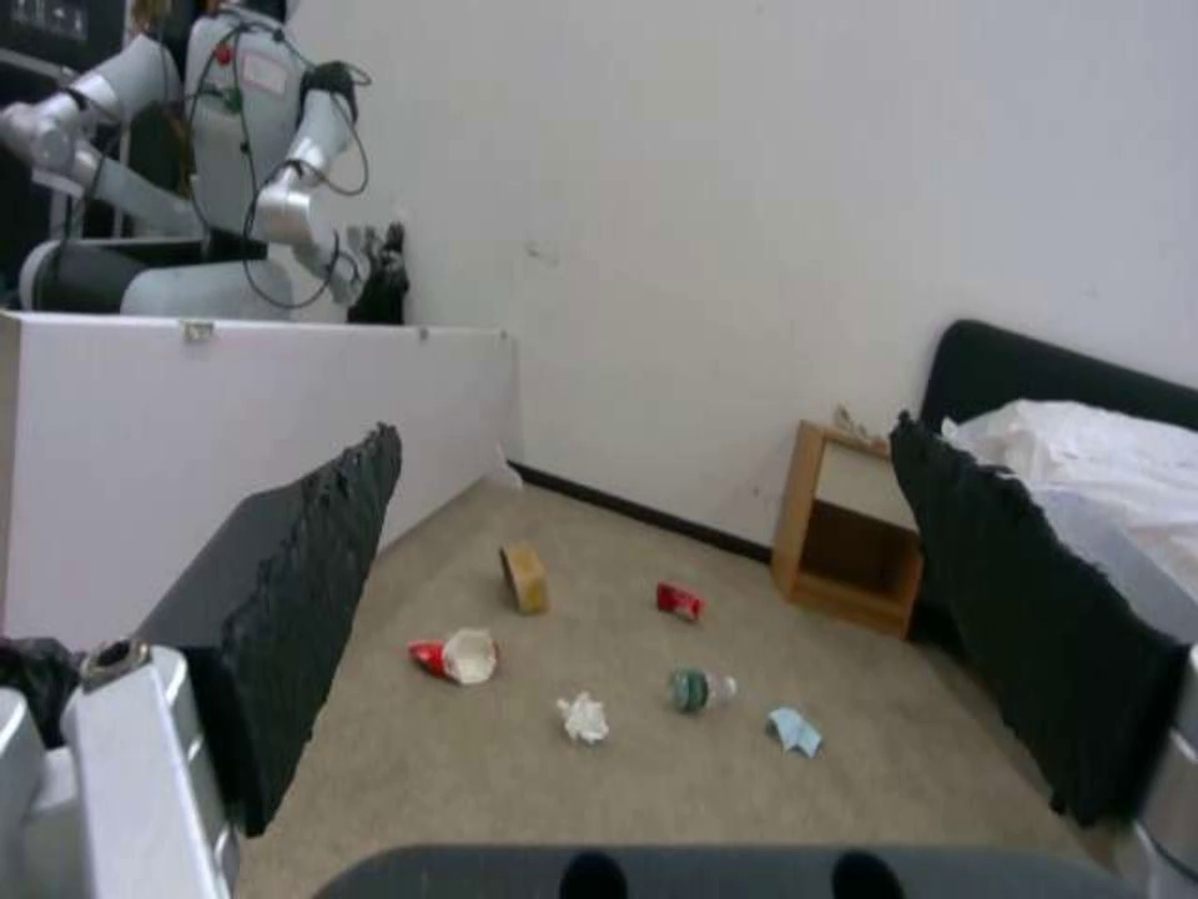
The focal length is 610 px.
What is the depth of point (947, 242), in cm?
211.6
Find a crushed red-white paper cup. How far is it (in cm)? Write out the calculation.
Location: (463, 659)
Edge pixels: (412, 657), (497, 657)
Size in the image = 497 - 412 = 85 px
Physical size ≈ 15.4 cm
Depth = focal length * physical size / size in the image = 610 * 15.4 / 85 = 110.5 cm
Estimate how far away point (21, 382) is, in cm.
55.8
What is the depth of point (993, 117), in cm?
206.4
